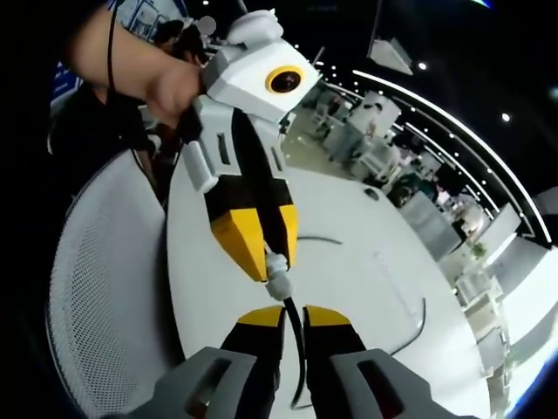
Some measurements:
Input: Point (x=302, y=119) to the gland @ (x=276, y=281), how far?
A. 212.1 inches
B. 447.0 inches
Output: A.
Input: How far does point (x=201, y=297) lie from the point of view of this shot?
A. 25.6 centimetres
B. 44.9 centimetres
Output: A.
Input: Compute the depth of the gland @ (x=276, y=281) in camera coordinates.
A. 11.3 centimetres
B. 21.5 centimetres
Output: A.
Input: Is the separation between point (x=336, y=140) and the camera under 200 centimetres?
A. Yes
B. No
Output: B.
